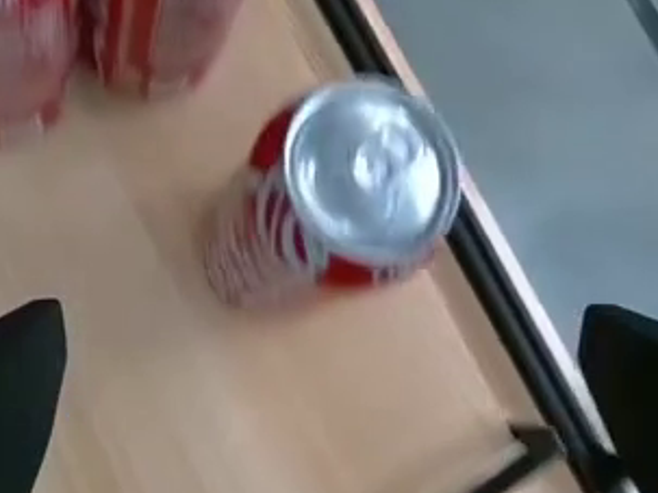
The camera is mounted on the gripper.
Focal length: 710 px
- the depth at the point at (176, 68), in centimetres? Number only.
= 27.2
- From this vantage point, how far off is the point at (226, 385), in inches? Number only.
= 11.7
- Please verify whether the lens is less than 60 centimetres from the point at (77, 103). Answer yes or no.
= yes
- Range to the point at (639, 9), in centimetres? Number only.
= 171.5
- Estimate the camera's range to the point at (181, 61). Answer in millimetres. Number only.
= 268
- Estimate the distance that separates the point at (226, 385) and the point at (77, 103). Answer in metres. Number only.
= 0.137
